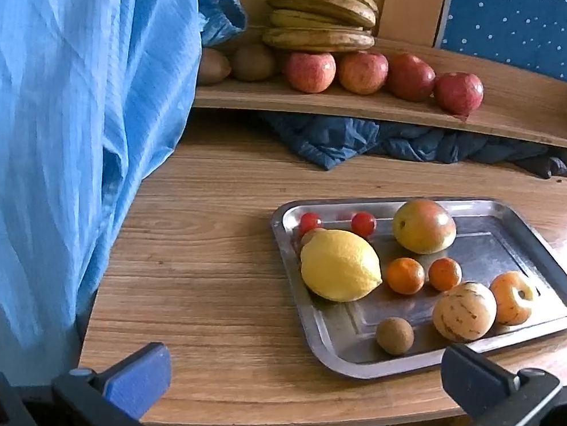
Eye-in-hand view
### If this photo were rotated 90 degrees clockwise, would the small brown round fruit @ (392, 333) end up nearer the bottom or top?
Bottom

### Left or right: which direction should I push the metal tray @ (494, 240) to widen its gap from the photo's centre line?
Right

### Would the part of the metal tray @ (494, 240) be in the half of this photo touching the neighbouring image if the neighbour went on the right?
Yes

